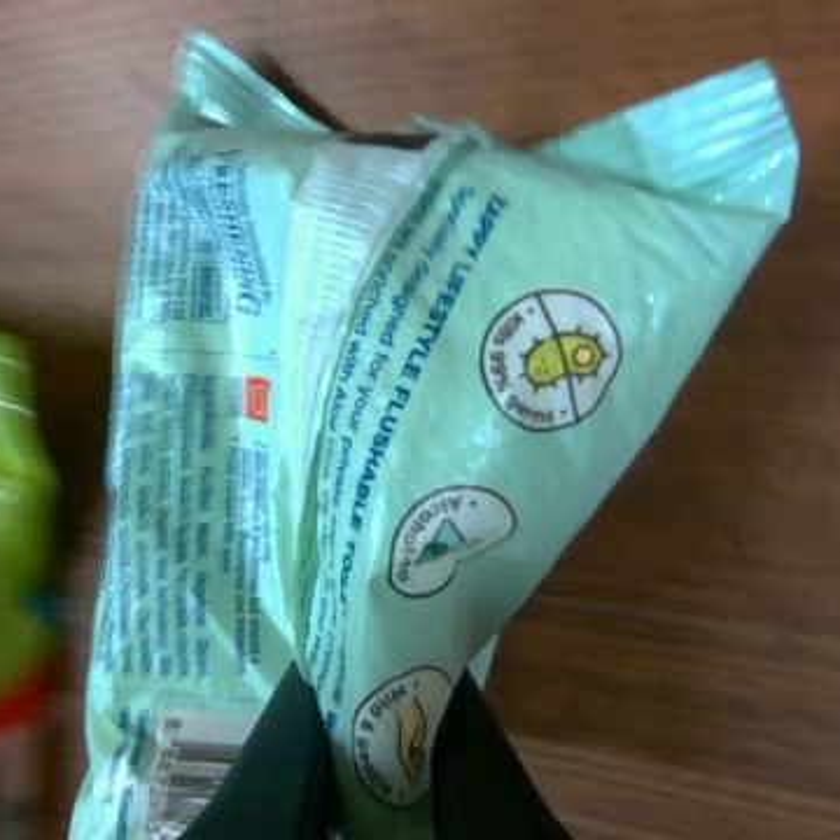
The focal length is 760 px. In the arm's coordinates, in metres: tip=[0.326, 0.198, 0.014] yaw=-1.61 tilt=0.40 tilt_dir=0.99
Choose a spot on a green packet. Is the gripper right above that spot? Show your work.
Green packet: pixel (425, 302)
Spot straight below the gripper: (444, 600)
Offset right in the picture ≈ 0.007 m (measured in the arm's xy plane; from this camera angle, the point appears left of the landing spot)
Offset up in the picture ≈ 0.049 m
Picture right, in the arm's axes = (cos(yaw), sin(yaw)) = (cos(-1.61), sin(-1.61)) = (-0.039, -0.999)
Picture up, in the arm's axes = (-sin(yaw), cos(yaw)) = (0.999, -0.039)
Move = offset right · picture right + offset up · picture up = 0.007 · (-0.039, -0.999) + 0.049 · (0.999, -0.039) = (0.049, -0.009) m
New position = tip + move = (0.326, 0.198) + (0.049, -0.009) = (0.375, 0.189) m
Length of the move = √(0.049² + (-0.009)²) = 0.050 m
Lined up (within 0.02 m)? 0.050 ≥ 0.02, so no
